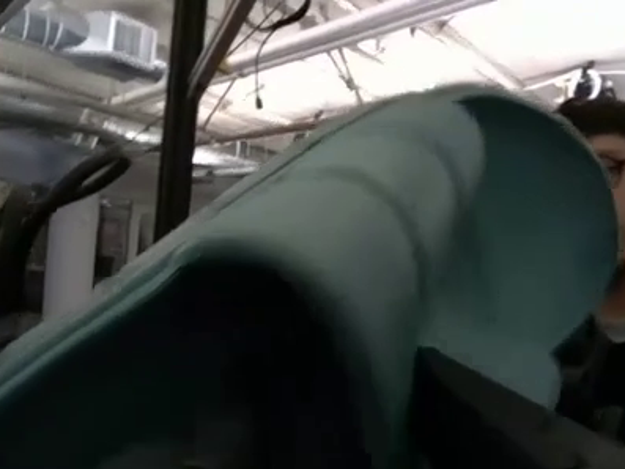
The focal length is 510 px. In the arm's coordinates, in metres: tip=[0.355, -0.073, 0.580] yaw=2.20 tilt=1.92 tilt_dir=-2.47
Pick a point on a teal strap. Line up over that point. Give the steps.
Teal strap: at (424, 269)
Spot straight below the gripper: (346, 376)
Error right in the image ≈ 0.012 m
Error up in the image ≈ -0.011 m (as if seen from straight overhead; perspective puts the point's pixel above the landing spot)
Image right, in the arm's axes = (cos(yaw), sin(yaw)) = (cos(2.20), sin(2.20)) = (-0.589, 0.808)
Image up, in the arm's axes = (-sin(yaw), cos(yaw)) = (-0.808, -0.589)
Move = error right × image right + error up × image up = 0.012 × (-0.589, 0.808) + (-0.011) × (-0.808, -0.589) = (0.002, 0.016) m
Target = tip + move = (0.355, -0.073) + (0.002, 0.016) = (0.357, -0.057) m
Length of the move = √(0.002² + 0.016²) = 0.016 m
Lined up before the move (within 0.02 m)? 0.016 < 0.02, so yes
